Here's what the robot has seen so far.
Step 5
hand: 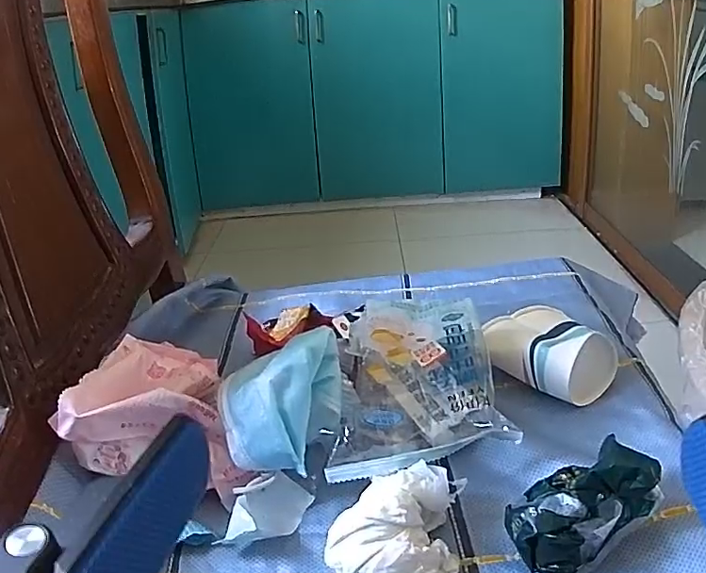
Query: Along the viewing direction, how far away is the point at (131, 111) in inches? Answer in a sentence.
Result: The depth is 19.7 inches.
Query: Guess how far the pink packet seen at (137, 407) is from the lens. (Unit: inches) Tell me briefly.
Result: Around 12.0 inches.
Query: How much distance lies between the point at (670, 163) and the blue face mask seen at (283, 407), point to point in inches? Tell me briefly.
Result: 48.0 inches or so.
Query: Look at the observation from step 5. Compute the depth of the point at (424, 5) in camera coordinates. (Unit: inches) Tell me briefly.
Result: Roughly 66.1 inches.
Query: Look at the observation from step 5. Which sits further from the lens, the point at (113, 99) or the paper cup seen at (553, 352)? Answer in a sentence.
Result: The point at (113, 99) sits farther back.
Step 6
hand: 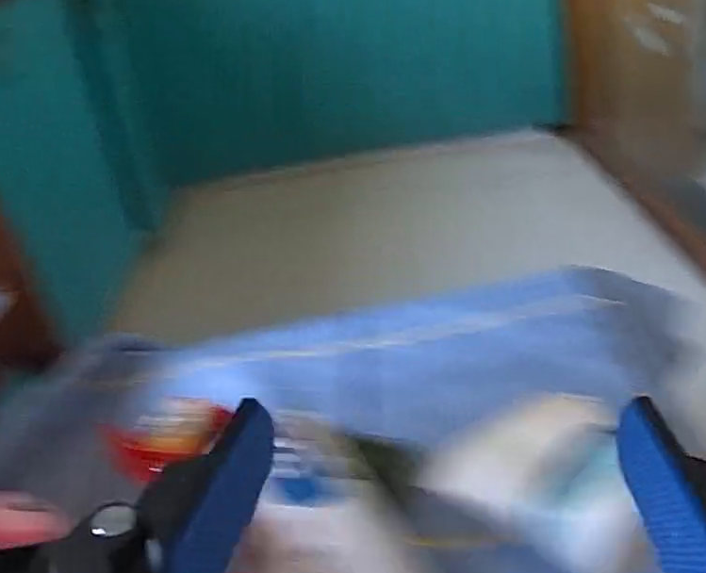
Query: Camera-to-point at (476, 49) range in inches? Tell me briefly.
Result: Roughly 62.5 inches from the viewpoint.
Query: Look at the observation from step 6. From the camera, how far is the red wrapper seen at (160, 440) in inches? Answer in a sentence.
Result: That's 12.1 inches.
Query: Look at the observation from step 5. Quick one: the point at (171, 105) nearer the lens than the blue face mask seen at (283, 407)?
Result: No
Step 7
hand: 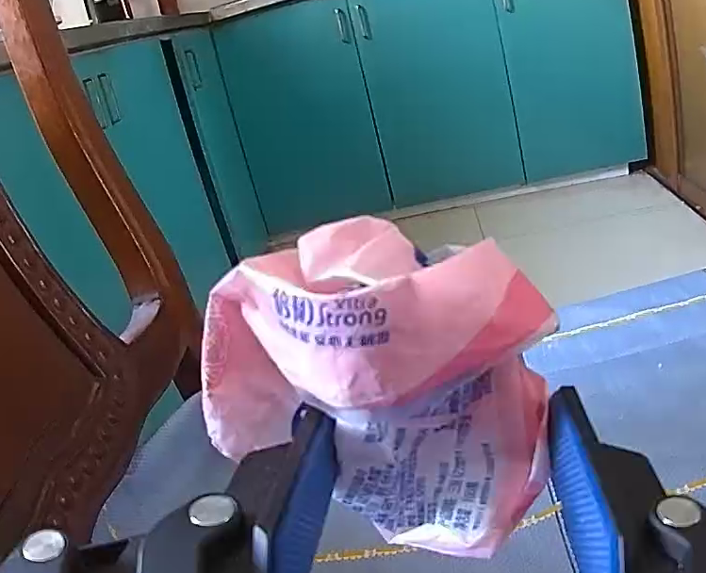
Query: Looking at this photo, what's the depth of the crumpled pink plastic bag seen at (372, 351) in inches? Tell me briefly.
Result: 3.8 inches from the camera.
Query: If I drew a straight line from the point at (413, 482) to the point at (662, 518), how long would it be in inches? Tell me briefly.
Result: Straight line: 2.1 inches.
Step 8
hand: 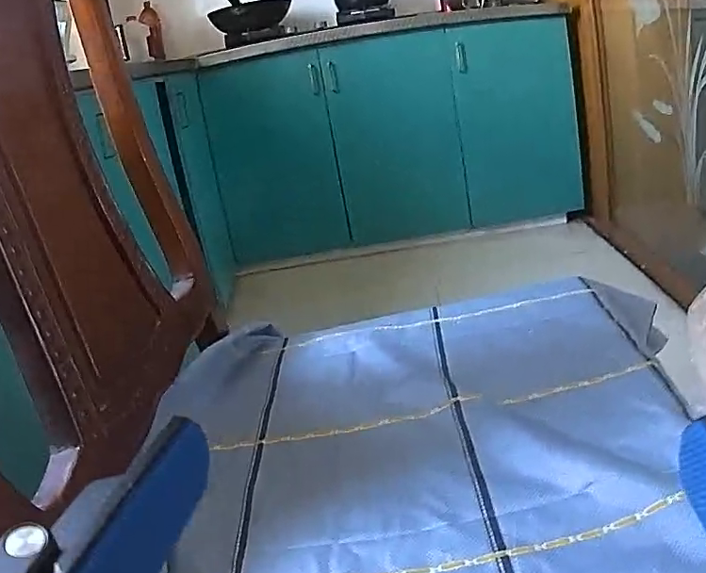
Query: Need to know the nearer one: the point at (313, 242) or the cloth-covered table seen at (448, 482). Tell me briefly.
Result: Looks like the cloth-covered table seen at (448, 482).
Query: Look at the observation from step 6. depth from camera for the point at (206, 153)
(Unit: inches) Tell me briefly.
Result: 68.4 inches or so.
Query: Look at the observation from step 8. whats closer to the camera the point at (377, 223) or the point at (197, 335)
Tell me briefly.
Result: Closer: the point at (197, 335)
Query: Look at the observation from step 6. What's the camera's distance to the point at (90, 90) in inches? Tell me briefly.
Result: 48.9 inches from the camera.
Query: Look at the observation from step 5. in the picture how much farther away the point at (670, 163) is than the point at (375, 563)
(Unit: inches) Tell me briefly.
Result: Roughly 36.6 inches.
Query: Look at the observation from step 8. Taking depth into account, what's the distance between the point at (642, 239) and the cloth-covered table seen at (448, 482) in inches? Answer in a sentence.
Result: It comes to 56.2 inches.
